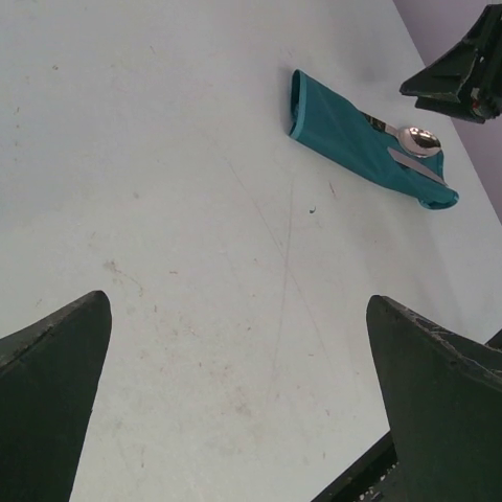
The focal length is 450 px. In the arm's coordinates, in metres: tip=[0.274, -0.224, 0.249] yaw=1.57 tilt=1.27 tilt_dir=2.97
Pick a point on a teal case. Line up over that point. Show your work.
Teal case: pixel (332, 128)
Spot straight below the gripper: (85, 369)
Error right in the image ≈ 0.245 m
Error up in the image ≈ 0.284 m
Image right, in the arm's axes = (cos(yaw), sin(yaw)) = (cos(1.57), sin(1.57)) = (0.001, 1.000)
Image up, in the arm's axes = (-sin(yaw), cos(yaw)) = (-1.000, 0.001)
Move = error right * image right + error up * image up = 0.245 * (0.001, 1.000) + 0.284 * (-1.000, 0.001) = (-0.284, 0.245) m
Goal = tip + move = (0.274, -0.224) + (-0.284, 0.245) = (-0.010, 0.021) m
Distance to move = sqrt((-0.284)^2 + 0.245^2) = 0.375 m
Already lined up (within 0.02 m)? 0.375 >= 0.02, so no
